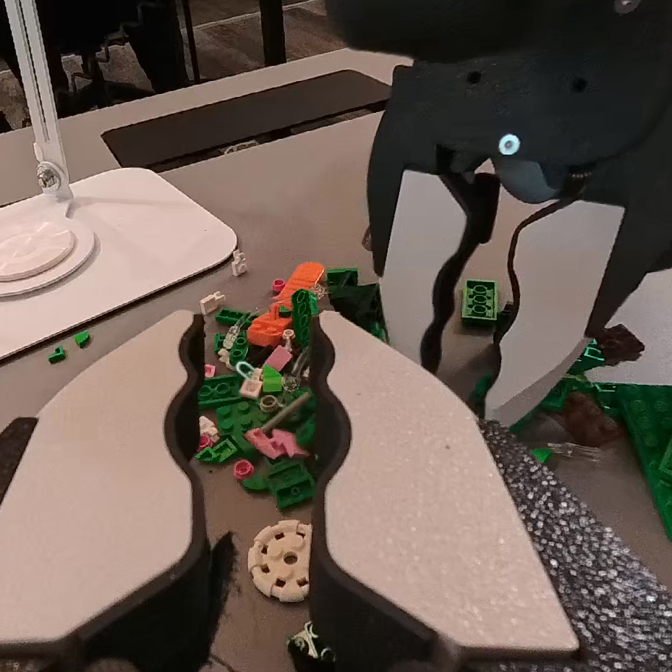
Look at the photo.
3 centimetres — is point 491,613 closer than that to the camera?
Nope.
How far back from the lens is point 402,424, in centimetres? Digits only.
9.5
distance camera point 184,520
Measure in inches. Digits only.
2.9
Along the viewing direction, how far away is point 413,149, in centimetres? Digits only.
20.5
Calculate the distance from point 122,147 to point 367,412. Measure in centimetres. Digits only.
44.8
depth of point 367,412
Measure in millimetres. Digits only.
97
